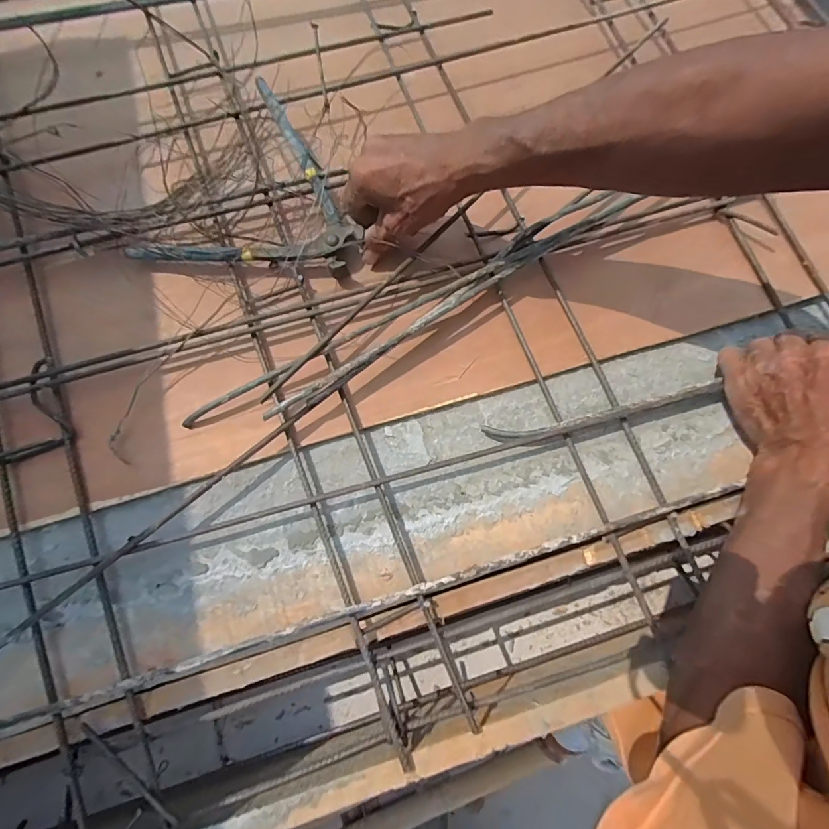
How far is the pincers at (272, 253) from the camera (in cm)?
41.7
